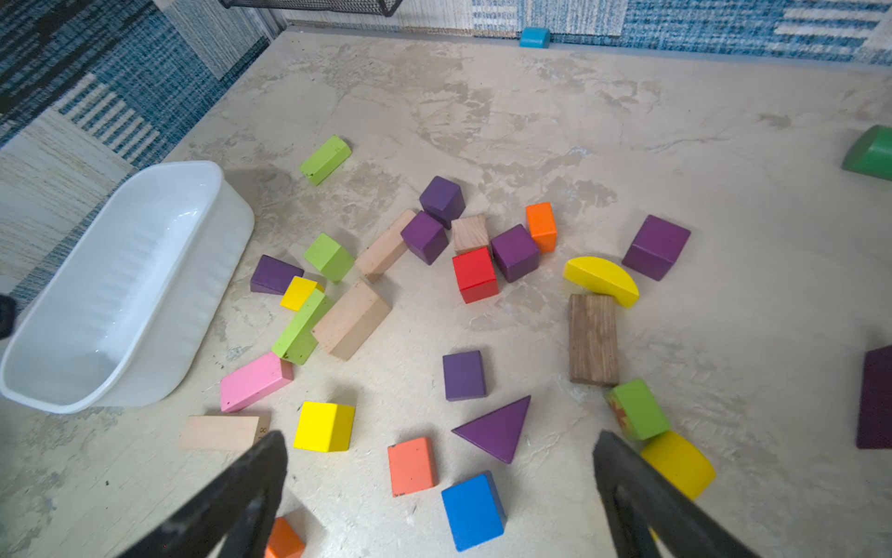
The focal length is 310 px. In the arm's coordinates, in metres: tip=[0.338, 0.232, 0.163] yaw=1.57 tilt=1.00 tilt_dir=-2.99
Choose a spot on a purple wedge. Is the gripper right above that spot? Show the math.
Purple wedge: at (497, 428)
Where the gripper would land: (491, 463)
Gap right in the image: about 0.008 m
Gap up in the image: about 0.018 m
Image right, in the arm's axes = (cos(yaw), sin(yaw)) = (cos(1.57), sin(1.57)) = (0.001, 1.000)
Image up, in the arm's axes = (-sin(yaw), cos(yaw)) = (-1.000, 0.001)
Move = gap right * image right + gap up * image up = 0.008 * (0.001, 1.000) + 0.018 * (-1.000, 0.001) = (-0.018, 0.008) m
New position = tip + move = (0.338, 0.232) + (-0.018, 0.008) = (0.320, 0.240) m
Distance to move = sqrt((-0.018)^2 + 0.008^2) = 0.01970 m
Lined up (within 0.02 m)? 0.01970 < 0.02, so yes
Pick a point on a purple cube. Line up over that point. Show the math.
Purple cube: at (462, 376)
Where the gripper would land: (491, 463)
Gap right in the image: about -0.016 m
Gap up in the image: about 0.053 m
Image right, in the arm's axes = (cos(yaw), sin(yaw)) = (cos(1.57), sin(1.57)) = (0.001, 1.000)
Image up, in the arm's axes = (-sin(yaw), cos(yaw)) = (-1.000, 0.001)
Move = gap right * image right + gap up * image up = -0.016 * (0.001, 1.000) + 0.053 * (-1.000, 0.001) = (-0.053, -0.016) m
New position = tip + move = (0.338, 0.232) + (-0.053, -0.016) = (0.285, 0.216) m
Distance to move = sqrt((-0.053)^2 + (-0.016)^2) = 0.055 m
Already lined up (within 0.02 m)? 0.055 >= 0.02, so no
